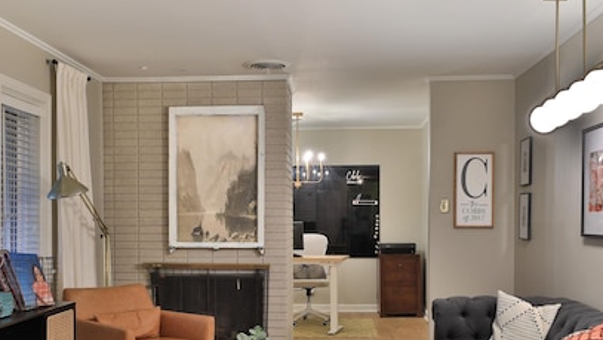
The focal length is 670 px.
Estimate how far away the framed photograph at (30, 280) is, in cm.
408.6
